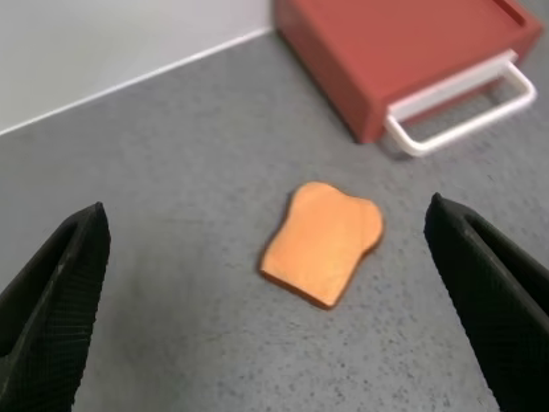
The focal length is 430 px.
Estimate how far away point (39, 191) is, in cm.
50.1
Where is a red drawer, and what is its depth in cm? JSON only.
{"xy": [382, 47], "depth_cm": 43.8}
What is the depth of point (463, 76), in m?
0.430
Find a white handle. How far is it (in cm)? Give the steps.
Pixel: (498, 68)
Opposite edges: (393, 136), (524, 76)
Size in the image = √((524 - 393)² + (136 - 76)²) = 144 px
Actual size ≈ 15.3 cm
Distance = focal length · actual size / size in the image = 430 · 15.3 / 144 = 45.7 cm
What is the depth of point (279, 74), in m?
0.532
